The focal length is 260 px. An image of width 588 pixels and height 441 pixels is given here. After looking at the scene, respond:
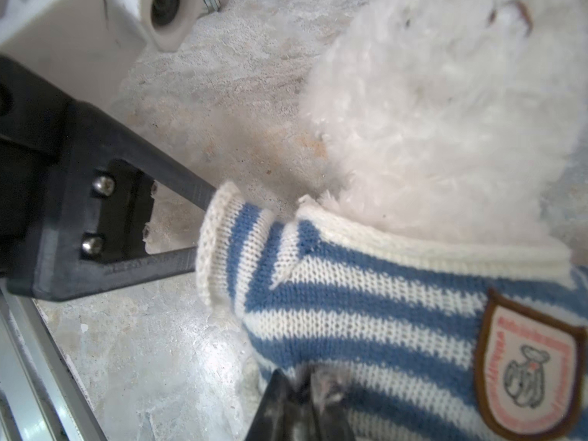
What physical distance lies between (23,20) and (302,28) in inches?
9.50

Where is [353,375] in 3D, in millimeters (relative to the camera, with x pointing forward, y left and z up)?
(76, -18, -44)

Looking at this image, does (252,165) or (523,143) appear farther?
(252,165)

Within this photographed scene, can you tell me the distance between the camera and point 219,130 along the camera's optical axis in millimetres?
251

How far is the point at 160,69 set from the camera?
1.007ft

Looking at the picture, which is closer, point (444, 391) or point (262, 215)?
point (444, 391)

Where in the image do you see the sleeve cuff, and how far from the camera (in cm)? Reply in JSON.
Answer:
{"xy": [214, 243], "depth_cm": 9.2}

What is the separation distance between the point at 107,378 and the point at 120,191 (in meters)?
0.17

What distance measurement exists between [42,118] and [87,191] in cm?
2.3

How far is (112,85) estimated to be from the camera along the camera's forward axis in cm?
12.7

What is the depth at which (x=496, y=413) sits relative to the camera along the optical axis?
6.9cm

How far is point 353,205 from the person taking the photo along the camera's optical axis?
0.309ft

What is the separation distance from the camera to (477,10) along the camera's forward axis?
0.07 metres

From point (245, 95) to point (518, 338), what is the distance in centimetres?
26.2

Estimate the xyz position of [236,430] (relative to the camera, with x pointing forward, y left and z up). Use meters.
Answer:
(0.156, 0.036, -0.124)

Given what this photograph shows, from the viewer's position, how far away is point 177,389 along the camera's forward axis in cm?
17.4

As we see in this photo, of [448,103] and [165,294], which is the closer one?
[448,103]

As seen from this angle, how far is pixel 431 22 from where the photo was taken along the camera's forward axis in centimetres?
8.2
